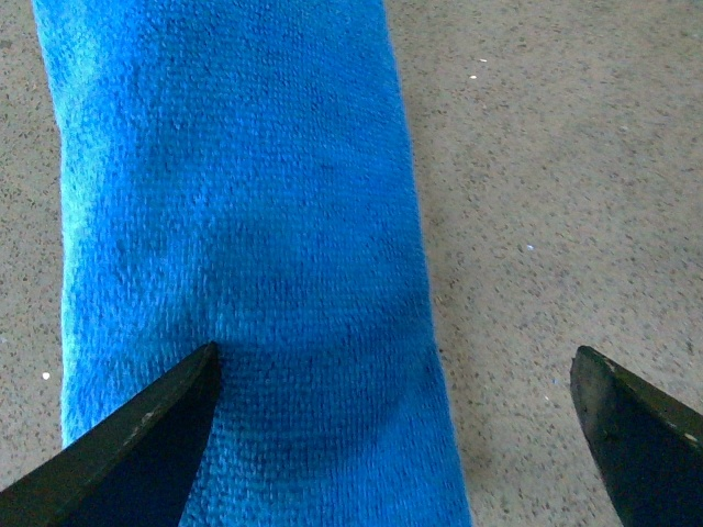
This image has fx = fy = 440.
**Question:** Could you work out how far sideways the hand must move to line up with the towel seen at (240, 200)? A rough figure will do. Spell it out.
**Answer:** four centimetres to the left

**Question:** The towel: still ahead of the fingertips after they advance 5 centimetres in the direction they face? (yes/no)
**Answer:** no

